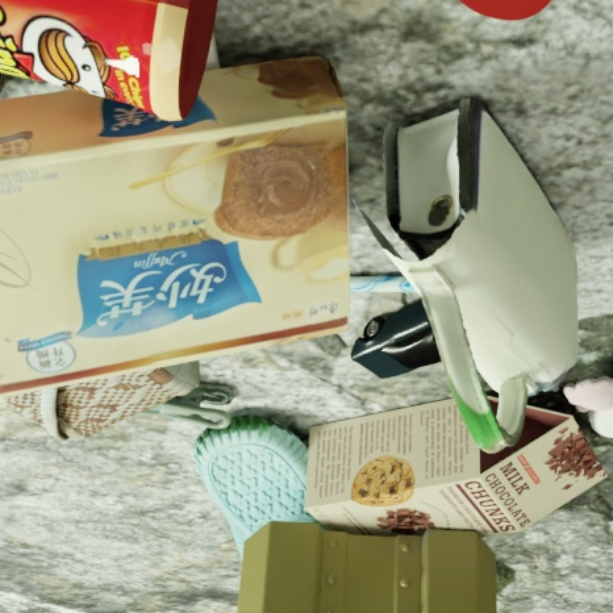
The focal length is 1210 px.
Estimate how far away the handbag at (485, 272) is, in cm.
64.8
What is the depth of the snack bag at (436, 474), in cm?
91.0
